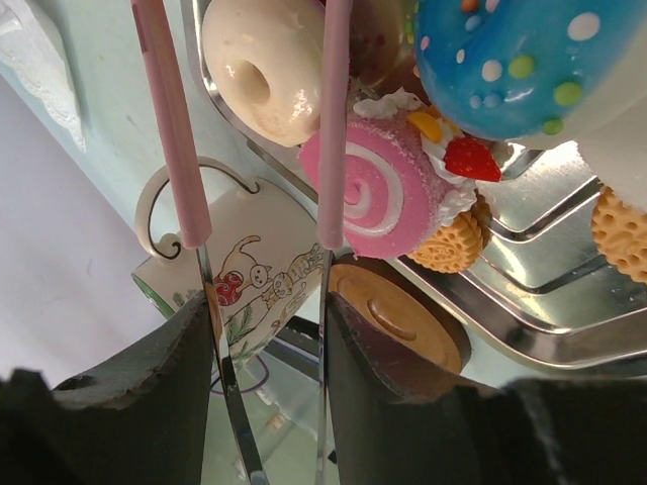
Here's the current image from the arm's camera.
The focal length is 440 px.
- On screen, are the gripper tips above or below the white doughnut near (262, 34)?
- below
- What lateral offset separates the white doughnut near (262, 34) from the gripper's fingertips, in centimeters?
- 0.2 centimetres left
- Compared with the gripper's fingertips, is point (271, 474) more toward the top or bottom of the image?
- bottom
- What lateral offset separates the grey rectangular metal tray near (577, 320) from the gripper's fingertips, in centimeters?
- 13.4 centimetres right
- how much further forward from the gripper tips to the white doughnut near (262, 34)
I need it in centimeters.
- approximately 7.7 centimetres
